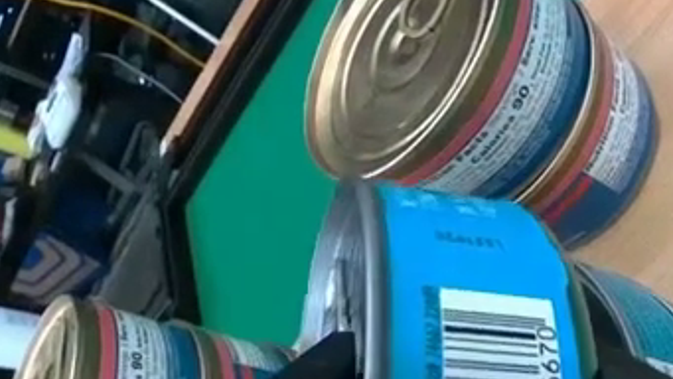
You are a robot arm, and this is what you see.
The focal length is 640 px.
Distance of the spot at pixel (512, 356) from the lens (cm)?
Roughly 8.0 cm

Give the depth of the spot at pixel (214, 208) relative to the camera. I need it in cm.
Roughly 61.4 cm

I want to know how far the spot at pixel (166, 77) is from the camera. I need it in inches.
Roughly 90.6 in

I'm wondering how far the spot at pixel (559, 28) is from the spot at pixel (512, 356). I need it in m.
Roughly 0.118 m

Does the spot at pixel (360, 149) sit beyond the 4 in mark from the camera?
Yes

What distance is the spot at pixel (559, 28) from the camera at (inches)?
Roughly 6.7 in

